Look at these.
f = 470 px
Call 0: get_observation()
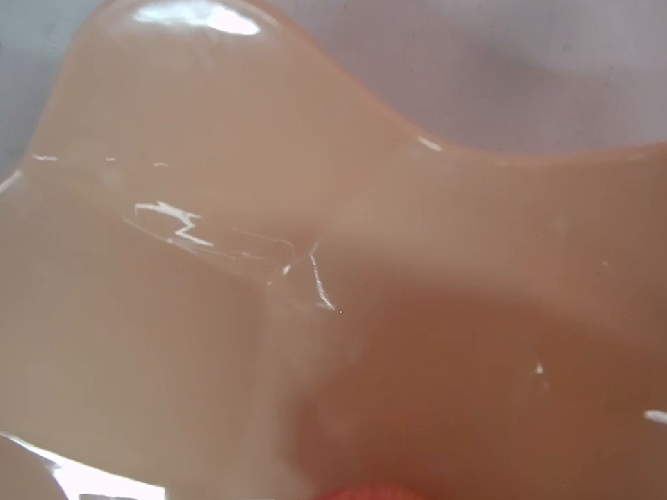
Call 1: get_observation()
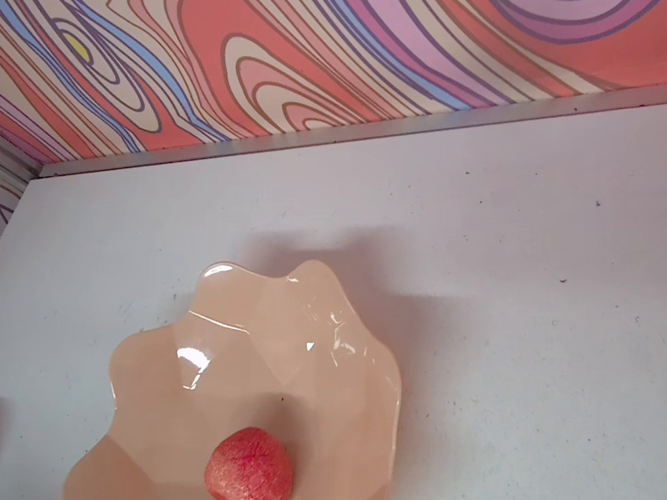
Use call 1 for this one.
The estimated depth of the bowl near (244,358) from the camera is 392mm.
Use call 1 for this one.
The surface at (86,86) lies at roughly 578mm from the camera.
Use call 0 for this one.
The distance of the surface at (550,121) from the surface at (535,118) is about 4mm.
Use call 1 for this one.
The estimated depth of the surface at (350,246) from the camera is 420mm.
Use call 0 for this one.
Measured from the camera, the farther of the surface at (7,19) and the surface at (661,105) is the surface at (7,19).
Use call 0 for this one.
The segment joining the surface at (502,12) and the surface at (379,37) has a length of 37mm.
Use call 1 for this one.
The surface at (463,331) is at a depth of 340mm.
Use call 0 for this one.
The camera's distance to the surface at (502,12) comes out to 136mm.
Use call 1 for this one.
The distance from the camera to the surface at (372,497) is 272mm.
